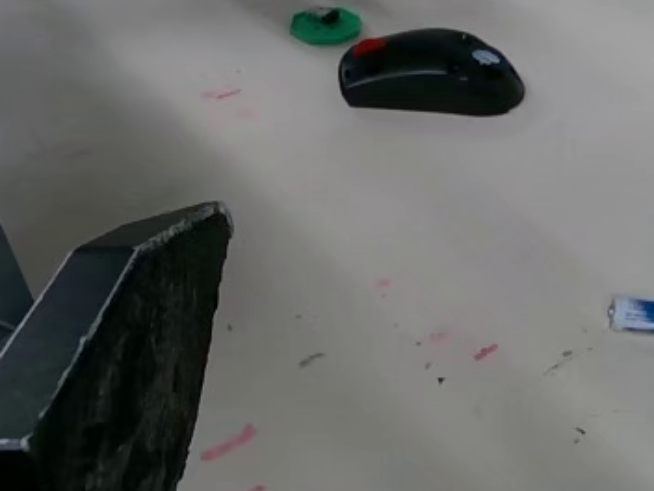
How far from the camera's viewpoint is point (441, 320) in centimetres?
28.8

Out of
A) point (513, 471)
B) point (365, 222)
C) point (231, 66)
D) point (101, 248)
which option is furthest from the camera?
point (231, 66)

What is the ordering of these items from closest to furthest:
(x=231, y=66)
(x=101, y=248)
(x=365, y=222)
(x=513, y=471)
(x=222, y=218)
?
(x=101, y=248)
(x=222, y=218)
(x=513, y=471)
(x=365, y=222)
(x=231, y=66)

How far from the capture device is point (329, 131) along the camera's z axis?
15.23 inches

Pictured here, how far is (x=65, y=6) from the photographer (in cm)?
51.1

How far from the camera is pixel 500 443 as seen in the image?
248 millimetres

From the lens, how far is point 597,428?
24.8 centimetres

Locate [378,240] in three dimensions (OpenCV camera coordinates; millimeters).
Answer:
(23, -2, 323)

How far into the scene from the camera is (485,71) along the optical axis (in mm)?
383

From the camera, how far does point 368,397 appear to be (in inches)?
10.45

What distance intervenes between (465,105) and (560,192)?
79 mm

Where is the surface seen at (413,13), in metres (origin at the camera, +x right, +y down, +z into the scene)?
(0.058, -0.156, 0.481)

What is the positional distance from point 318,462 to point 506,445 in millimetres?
63

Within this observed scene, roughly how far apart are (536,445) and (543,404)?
1.7cm

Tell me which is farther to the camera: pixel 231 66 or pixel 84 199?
pixel 231 66

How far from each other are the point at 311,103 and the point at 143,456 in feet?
1.138

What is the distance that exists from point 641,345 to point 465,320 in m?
0.068

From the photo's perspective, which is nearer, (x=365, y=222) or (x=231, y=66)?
(x=365, y=222)

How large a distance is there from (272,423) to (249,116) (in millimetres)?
193

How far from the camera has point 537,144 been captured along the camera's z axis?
370 mm

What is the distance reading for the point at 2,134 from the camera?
0.403m

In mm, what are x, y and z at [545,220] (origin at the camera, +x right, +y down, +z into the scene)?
(99, -11, 326)

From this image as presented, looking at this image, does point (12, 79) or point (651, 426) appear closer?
point (651, 426)
